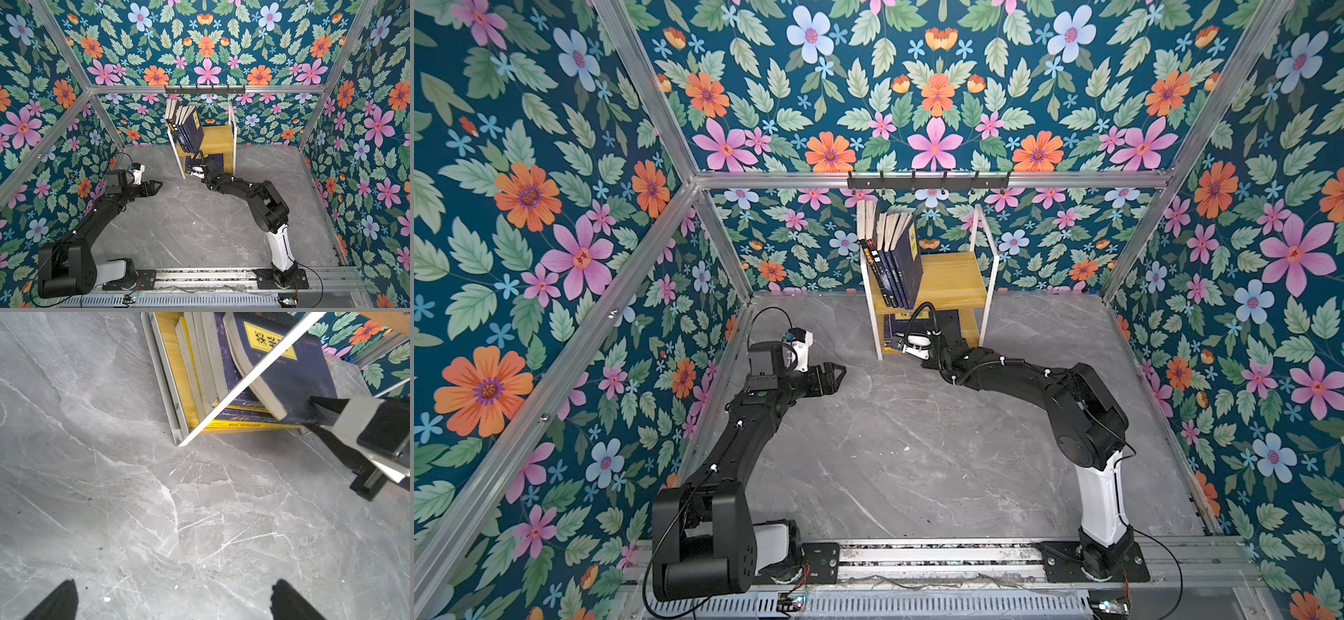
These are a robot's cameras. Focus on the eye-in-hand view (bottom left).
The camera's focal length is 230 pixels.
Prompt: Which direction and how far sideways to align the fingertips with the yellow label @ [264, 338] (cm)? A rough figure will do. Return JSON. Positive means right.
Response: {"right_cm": 10}

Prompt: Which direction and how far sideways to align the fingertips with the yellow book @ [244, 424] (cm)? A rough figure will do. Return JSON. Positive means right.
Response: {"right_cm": 9}

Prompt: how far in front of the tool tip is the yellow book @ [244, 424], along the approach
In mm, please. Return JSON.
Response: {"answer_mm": 224}

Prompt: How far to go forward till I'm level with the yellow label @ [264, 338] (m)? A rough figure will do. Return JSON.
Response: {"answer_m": 0.22}

